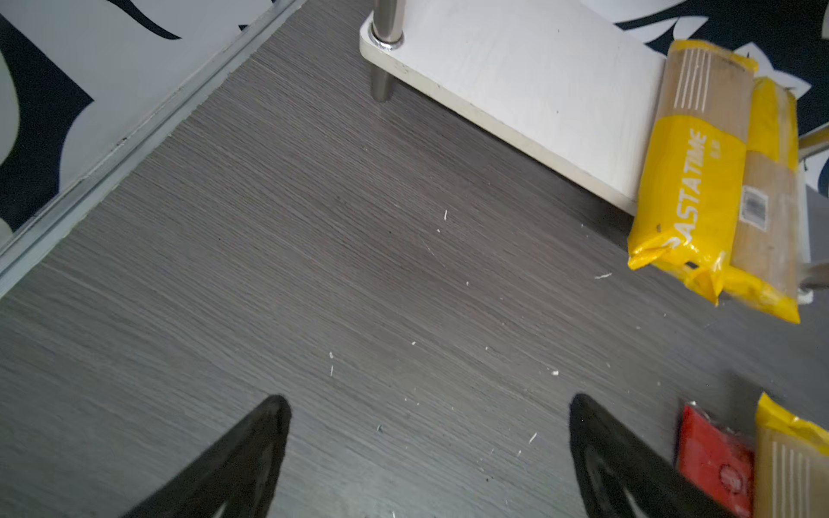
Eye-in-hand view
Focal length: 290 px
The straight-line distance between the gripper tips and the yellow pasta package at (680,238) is 251 mm.
